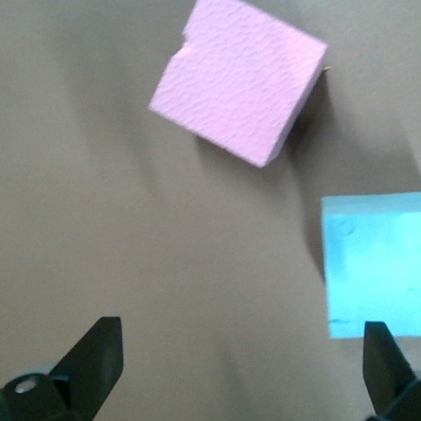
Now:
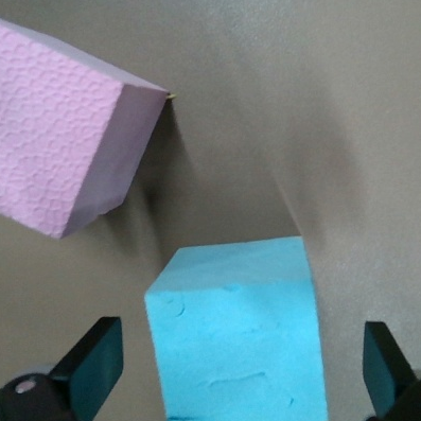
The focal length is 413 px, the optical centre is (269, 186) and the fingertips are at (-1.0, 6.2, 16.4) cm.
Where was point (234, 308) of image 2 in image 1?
[396, 230]
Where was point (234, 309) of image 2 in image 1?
[395, 232]
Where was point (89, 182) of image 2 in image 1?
[286, 124]
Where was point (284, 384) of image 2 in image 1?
out of view
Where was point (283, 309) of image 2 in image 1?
out of view
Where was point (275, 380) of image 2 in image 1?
out of view
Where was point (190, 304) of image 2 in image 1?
[359, 226]
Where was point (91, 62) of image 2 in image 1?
[298, 29]
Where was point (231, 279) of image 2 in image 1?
[391, 209]
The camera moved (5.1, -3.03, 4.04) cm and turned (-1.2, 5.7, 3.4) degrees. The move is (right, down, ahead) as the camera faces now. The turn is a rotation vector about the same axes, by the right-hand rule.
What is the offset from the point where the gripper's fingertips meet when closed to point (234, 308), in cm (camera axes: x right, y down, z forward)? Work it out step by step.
Match in image 1: (396, 230)
Lens distortion: small
Corrected for the turn = (396, 230) rotated by (1.2, -5.7, -3.4) degrees = (354, 214)
Shift in x = 354 − 234 = 120 px
Pixels from centre = 354 − 269 = 85 px
Depth = (focal length × move right − pixels from centre × move ahead) ÷ shift = (413 × 5.1 − 85 × 4.04) ÷ 120 = (2106.3 − 343.4) ÷ 120 = 1762.9 ÷ 120 = 14.7 cm
Right of the camera = (x − centre x) × depth ÷ focal length = (234 − 269) × 14.7 ÷ 413 = -1.2 cm
Down from the camera = (y − centre y) × depth ÷ focal length = (308 − 186) × 14.7 ÷ 413 = 4.3 cm
From the fingertips = (right, down, depth) − fingertips = (-1.2, 4.3, 14.7) − (-1.0, 6.2, 16.4) = (-0.2, -1.9, -1.7) cm
Would closing now pinch that exact spot? no
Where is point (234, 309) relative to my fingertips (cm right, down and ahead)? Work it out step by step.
Match in image 1: (395, 232)
Lens distortion: small
Corrected for the turn = (395, 232) rotated by (1.2, -5.7, -3.4) degrees = (353, 216)
Shift in x = 353 − 234 = 119 px
Pixels from centre = 353 − 269 = 84 px
Depth = (focal length × move right − pixels from centre × move ahead) ÷ shift = (413 × 5.1 − 84 × 4.04) ÷ 119 = (2106.3 − 339.36) ÷ 119 = 1766.94 ÷ 119 = 14.8 cm
Right of the camera = (x − centre x) × depth ÷ focal length = (234 − 269) × 14.8 ÷ 413 = -1.3 cm
Down from the camera = (y − centre y) × depth ÷ focal length = (309 − 186) × 14.8 ÷ 413 = 4.4 cm
From the fingertips = (right, down, depth) − fingertips = (-1.3, 4.4, 14.8) − (-1.0, 6.2, 16.4) = (-0.3, -1.8, -1.6) cm
Would closing now pinch that exact spot? no
